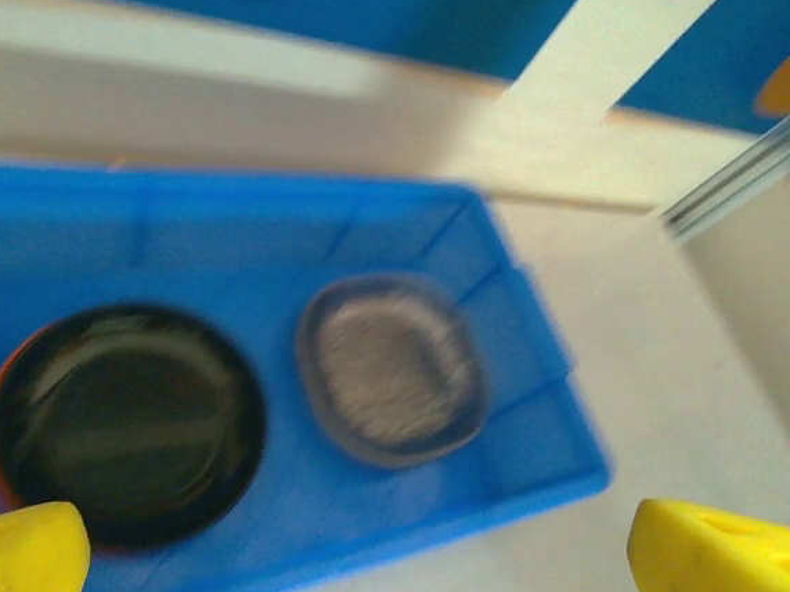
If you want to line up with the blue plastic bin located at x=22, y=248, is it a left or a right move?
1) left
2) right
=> 1
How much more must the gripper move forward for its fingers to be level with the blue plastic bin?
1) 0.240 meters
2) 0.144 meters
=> 1
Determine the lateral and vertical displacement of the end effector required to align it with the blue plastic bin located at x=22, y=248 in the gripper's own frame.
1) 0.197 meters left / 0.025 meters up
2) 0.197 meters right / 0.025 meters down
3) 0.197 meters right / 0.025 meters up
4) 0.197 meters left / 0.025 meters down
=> 4
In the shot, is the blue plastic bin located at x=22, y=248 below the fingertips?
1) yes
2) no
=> 2
